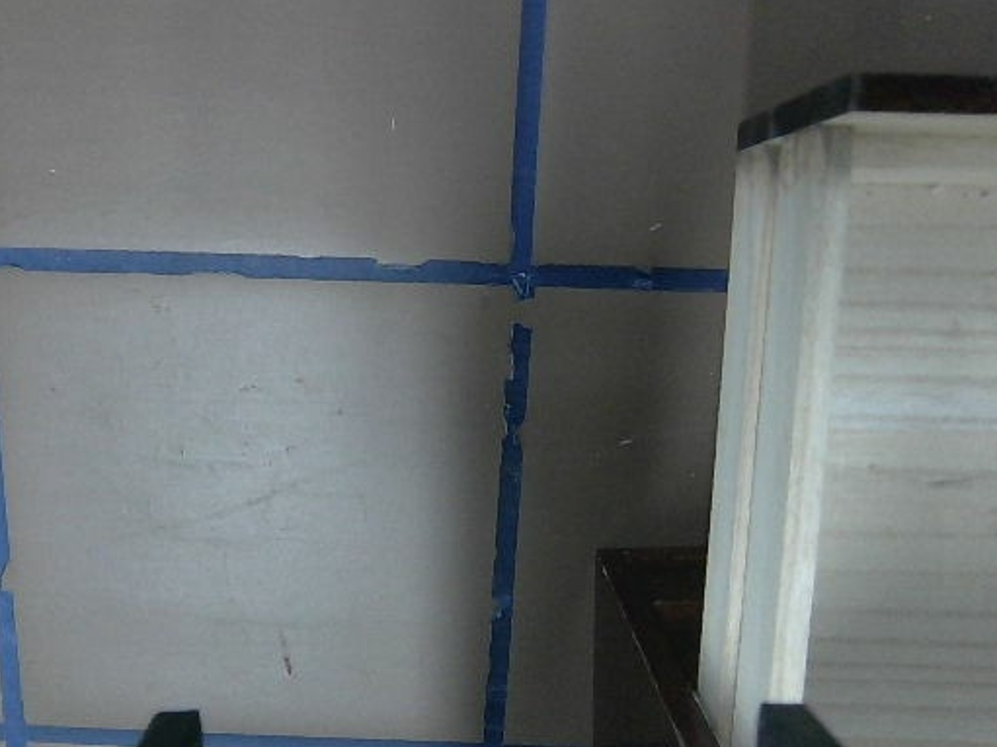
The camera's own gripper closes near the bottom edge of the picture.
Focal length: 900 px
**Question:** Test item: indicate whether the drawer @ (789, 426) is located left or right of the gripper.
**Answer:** right

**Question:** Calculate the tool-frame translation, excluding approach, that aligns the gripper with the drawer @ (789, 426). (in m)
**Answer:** 0.089 meters to the right and 0.043 meters up

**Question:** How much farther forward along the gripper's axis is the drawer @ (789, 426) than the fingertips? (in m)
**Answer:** 0.086 meters

